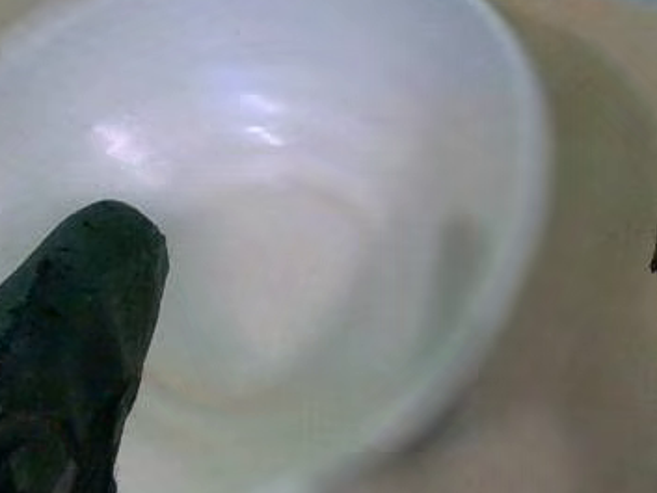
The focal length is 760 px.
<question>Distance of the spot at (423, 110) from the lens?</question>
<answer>Approximately 191 mm</answer>
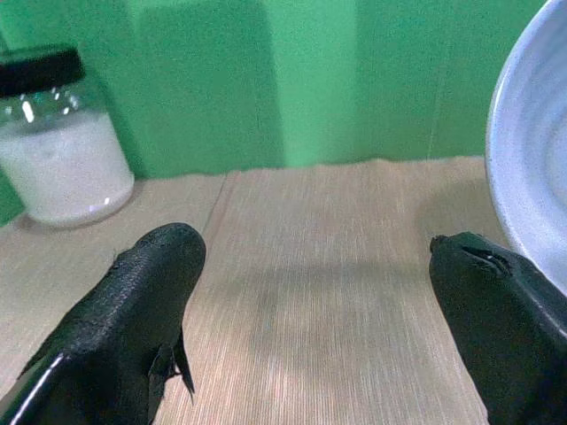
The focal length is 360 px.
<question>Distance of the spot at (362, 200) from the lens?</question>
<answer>Approximately 354 mm</answer>
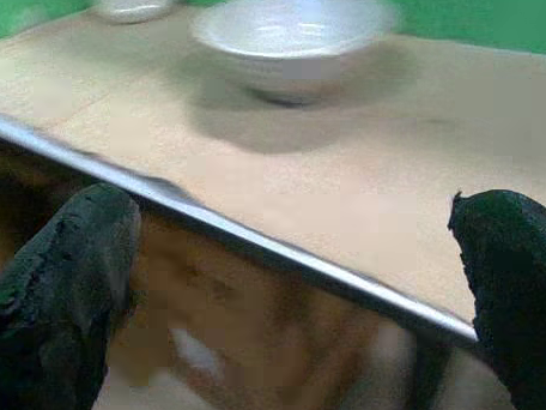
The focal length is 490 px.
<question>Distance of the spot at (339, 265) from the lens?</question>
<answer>Approximately 262 mm</answer>
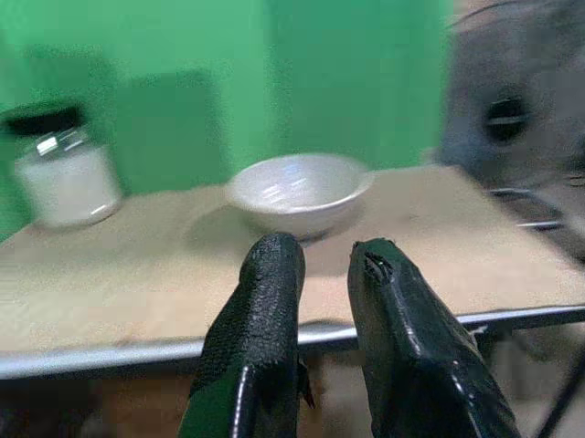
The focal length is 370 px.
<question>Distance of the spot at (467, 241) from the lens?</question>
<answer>Approximately 394 mm</answer>
